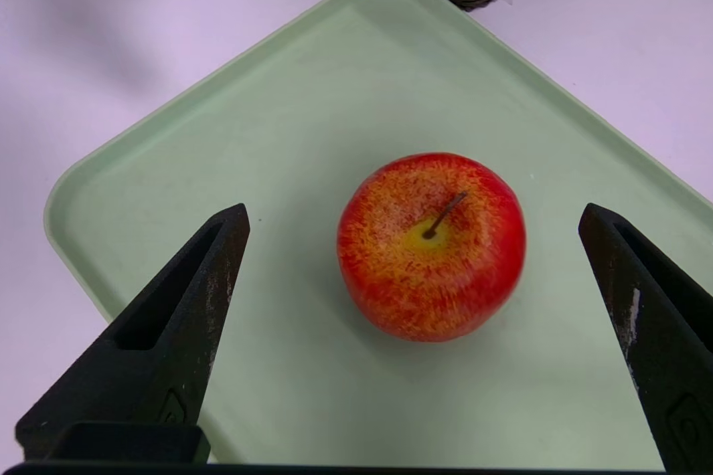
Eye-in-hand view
The physical width of the apple seen at (432, 229) comes out to seven centimetres.
Of the apple seen at (432, 229) and the tray seen at (381, 81), the one sitting further away is the tray.
